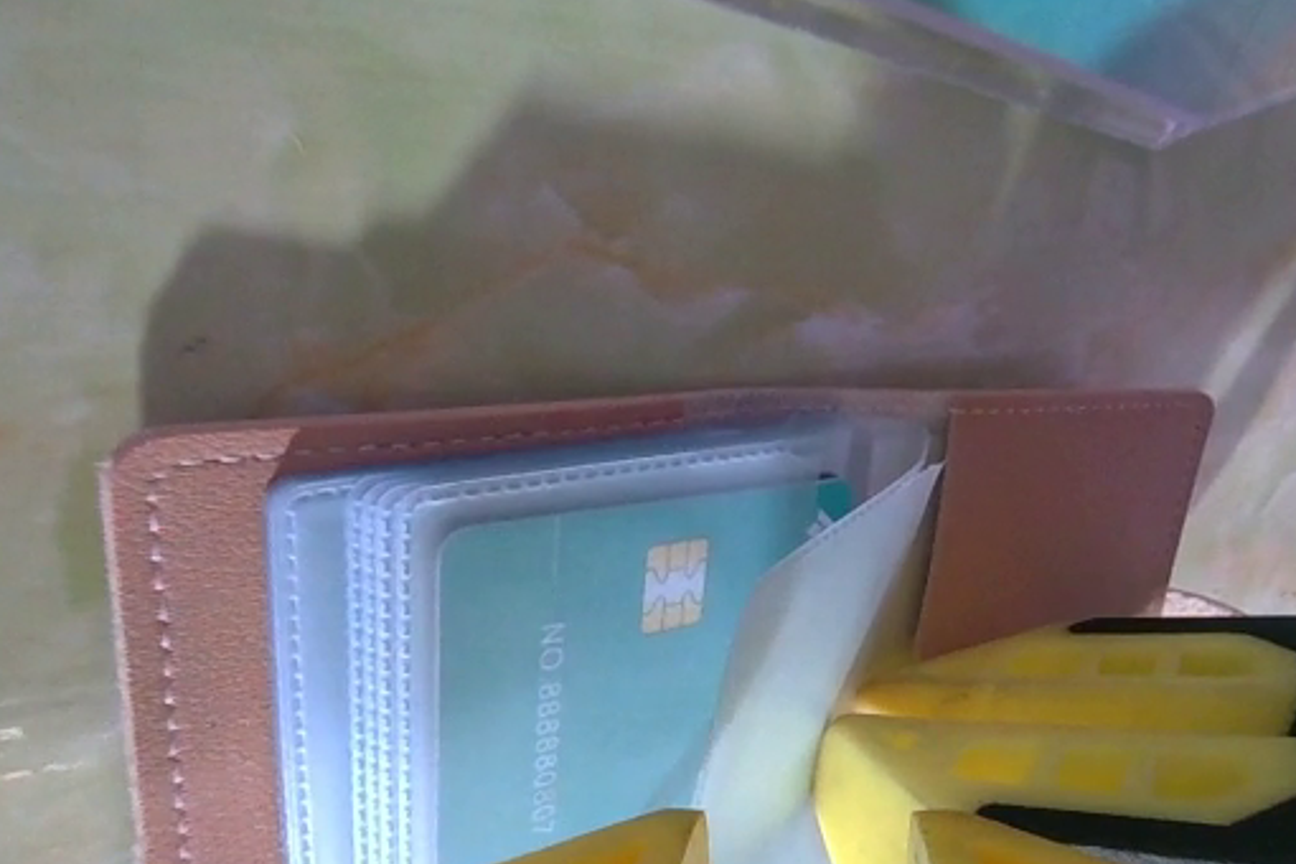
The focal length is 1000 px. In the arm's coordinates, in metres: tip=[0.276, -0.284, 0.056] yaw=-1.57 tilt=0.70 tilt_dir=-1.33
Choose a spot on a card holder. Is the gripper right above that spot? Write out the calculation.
Card holder: at (1063, 514)
Where the gripper would land: (649, 669)
Offset right in the image: about 0.073 m
Offset up in the image: about 0.002 m
Image right, in the arm's axes = (cos(yaw), sin(yaw)) = (cos(-1.57), sin(-1.57)) = (0.001, -1.000)
Image up, in the arm's axes = (-sin(yaw), cos(yaw)) = (1.000, 0.001)
Move = offset right * image right + offset up * image up = 0.073 * (0.001, -1.000) + 0.002 * (1.000, 0.001) = (0.002, -0.073) m
Goal = tip + move = (0.276, -0.284) + (0.002, -0.073) = (0.278, -0.357) m
Distance to move = sqrt(0.002^2 + (-0.073)^2) = 0.073 m
Lined up (within 0.02 m)? 0.073 >= 0.02, so no
